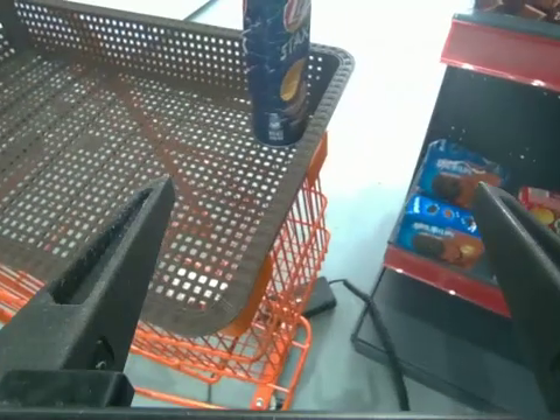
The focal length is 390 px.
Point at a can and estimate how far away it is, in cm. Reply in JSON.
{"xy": [264, 58], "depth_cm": 34.8}
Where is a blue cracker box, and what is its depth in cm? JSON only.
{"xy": [456, 168], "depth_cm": 67.7}
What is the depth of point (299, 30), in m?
0.335
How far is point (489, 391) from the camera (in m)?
0.882
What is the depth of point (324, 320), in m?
1.060
